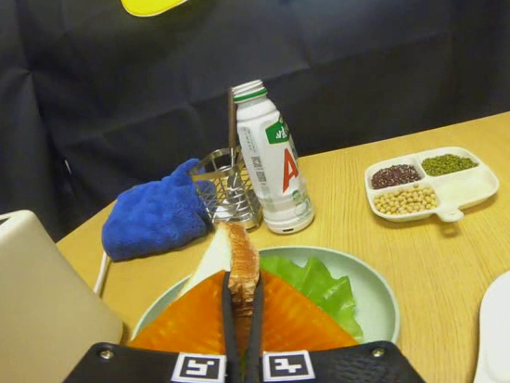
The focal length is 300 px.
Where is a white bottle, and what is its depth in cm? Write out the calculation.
Location: (274, 159)
Opposite edges: (247, 169), (295, 154)
Size in the image = sqrt((295 - 247)^2 + (169 - 154)^2) = 50 px
True size ≈ 5.9 cm
Distance = focal length * true size / size in the image = 300 * 5.9 / 50 = 35.4 cm
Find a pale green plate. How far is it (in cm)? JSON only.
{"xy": [381, 303], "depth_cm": 17.8}
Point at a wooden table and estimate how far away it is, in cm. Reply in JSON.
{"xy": [477, 243], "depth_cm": 20.9}
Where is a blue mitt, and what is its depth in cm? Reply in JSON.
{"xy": [155, 216], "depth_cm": 41.3}
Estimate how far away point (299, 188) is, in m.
0.359
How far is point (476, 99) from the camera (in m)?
0.495
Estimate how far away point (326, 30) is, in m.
0.554
